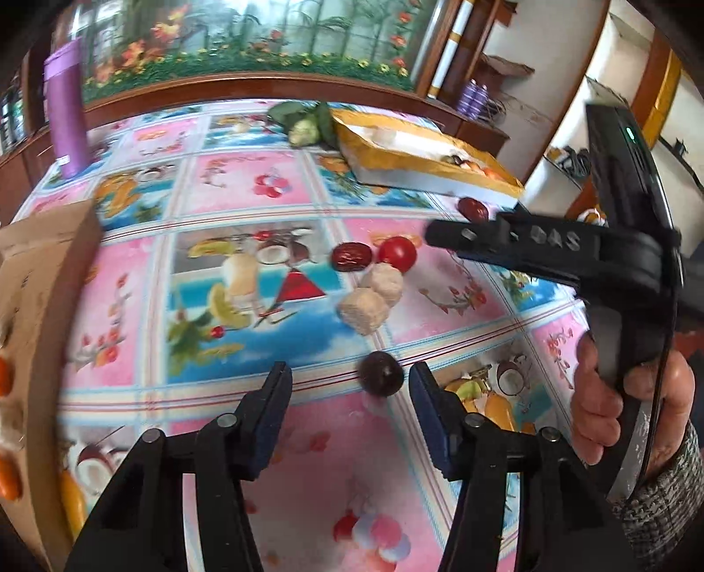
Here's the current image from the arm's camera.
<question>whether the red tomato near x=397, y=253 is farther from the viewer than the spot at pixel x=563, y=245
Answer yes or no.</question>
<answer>Yes</answer>
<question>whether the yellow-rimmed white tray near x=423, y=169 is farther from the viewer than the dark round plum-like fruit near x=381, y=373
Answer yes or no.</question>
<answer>Yes</answer>
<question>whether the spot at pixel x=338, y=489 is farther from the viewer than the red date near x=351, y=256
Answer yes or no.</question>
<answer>No</answer>
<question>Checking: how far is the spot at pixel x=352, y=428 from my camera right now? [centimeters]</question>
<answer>13.6</answer>
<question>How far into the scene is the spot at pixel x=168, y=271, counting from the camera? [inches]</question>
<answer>6.5</answer>
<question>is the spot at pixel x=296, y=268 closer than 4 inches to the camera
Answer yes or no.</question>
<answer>No</answer>
